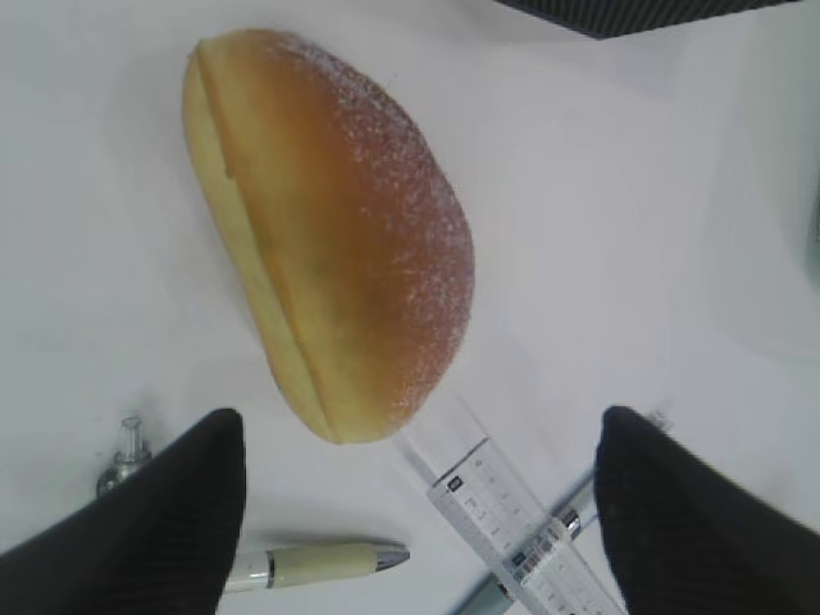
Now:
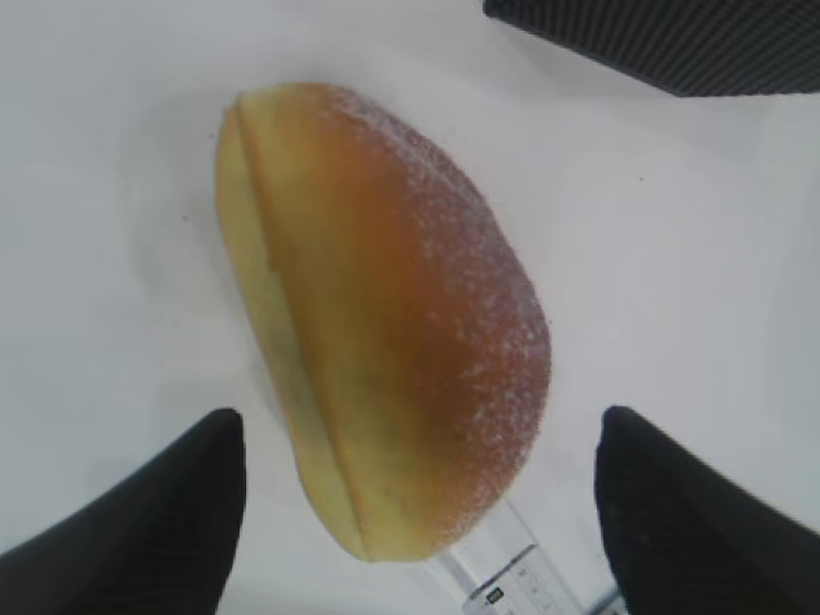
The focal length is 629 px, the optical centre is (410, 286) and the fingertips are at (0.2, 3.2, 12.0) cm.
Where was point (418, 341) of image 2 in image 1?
[353, 231]
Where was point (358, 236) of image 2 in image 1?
[297, 145]
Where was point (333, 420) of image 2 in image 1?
[289, 304]
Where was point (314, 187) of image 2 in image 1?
[260, 108]
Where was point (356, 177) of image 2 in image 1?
[295, 98]
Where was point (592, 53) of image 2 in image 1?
[512, 1]
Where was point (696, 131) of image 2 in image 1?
[617, 67]
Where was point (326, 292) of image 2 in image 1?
[273, 192]
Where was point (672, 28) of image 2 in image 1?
out of view
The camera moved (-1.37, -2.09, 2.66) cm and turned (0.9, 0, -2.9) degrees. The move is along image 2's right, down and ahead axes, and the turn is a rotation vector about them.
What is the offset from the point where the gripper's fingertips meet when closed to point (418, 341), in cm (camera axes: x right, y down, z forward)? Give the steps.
Match in image 1: (353, 231)
Lens distortion: small
With the camera's turn undone = (353, 231) rotated by (-0.9, 0, 2.9) degrees = (356, 238)
Disparity in y = 238 - 341 = -103 px
Pixels from centre = 238 - 286 = -48 px
Depth = (focal length * move down - pixels from centre * move ahead) / disparity = (629 * (-2.09) - (-48) * 2.66) / (-103) = (-1314.61 - (-127.68)) / (-103) = -1186.93 / (-103) = 11.5 cm
Right of the camera = (x - centre x) * depth / focal length = (418 - 410) * 11.5 / 629 = 0.1 cm
Down from the camera = (y - centre y) * depth / focal length = (341 - 286) * 11.5 / 629 = 1.0 cm
Offset = (right, down, depth) - fingertips = (0.1, 1.0, 11.5) - (0.2, 3.2, 12.0) = (-0.1, -2.2, -0.5) cm
Would the fingertips close on that exact spot? no
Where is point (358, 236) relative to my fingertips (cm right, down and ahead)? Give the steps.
Match in image 1: (297, 145)
Lens distortion: small
With the camera's turn undone = (297, 145) rotated by (-0.9, 0, 2.9) degrees = (304, 150)
Disparity in y = 150 - 236 = -86 px
Pixels from centre = 150 - 286 = -136 px
Depth = (focal length * move down - pixels from centre * move ahead) / disparity = (629 * (-2.09) - (-136) * 2.66) / (-86) = (-1314.61 - (-361.76)) / (-86) = -952.85 / (-86) = 11.1 cm
Right of the camera = (x - centre x) * depth / focal length = (358 - 410) * 11.1 / 629 = -0.9 cm
Down from the camera = (y - centre y) * depth / focal length = (236 - 286) * 11.1 / 629 = -0.9 cm
Offset = (right, down, depth) - fingertips = (-0.9, -0.9, 11.1) - (0.2, 3.2, 12.0) = (-1.1, -4.1, -0.9) cm
Would the fingertips close on that exact spot? no
